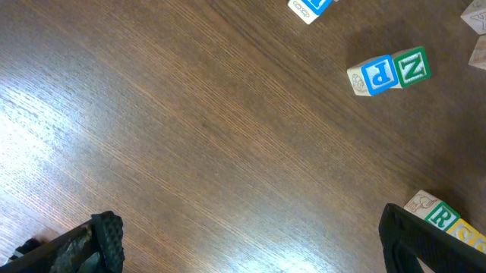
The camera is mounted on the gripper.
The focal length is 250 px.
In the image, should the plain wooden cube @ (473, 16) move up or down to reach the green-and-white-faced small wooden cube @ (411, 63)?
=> Down.
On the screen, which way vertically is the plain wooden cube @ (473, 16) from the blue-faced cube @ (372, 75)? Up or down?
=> Up.
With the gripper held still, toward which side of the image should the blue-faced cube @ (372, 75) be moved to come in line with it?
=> Left.
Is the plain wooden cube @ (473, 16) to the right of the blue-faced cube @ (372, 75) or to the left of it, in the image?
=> Right.
